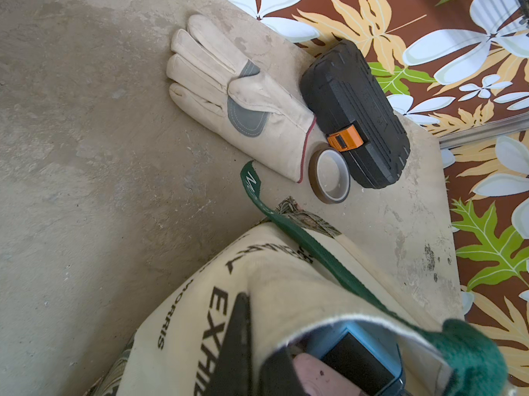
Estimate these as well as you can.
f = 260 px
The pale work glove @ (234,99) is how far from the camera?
13.9 in

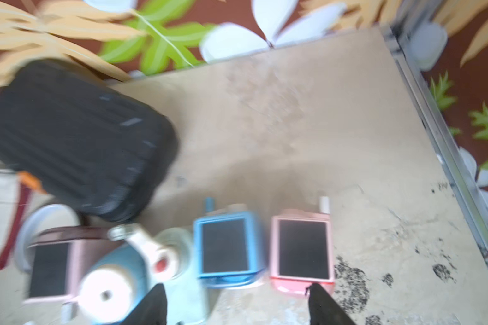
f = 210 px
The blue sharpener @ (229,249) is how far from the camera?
7.2 in

